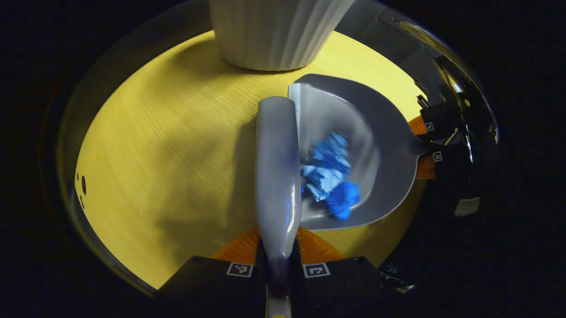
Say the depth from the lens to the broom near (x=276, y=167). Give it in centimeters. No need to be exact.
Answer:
About 11 cm
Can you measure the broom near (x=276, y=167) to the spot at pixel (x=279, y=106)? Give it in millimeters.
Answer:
About 63 mm
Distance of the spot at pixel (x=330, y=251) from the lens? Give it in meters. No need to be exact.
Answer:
About 0.08 m
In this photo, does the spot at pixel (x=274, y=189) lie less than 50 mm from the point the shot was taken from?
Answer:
Nope
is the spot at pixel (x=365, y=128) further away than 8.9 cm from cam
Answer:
Yep
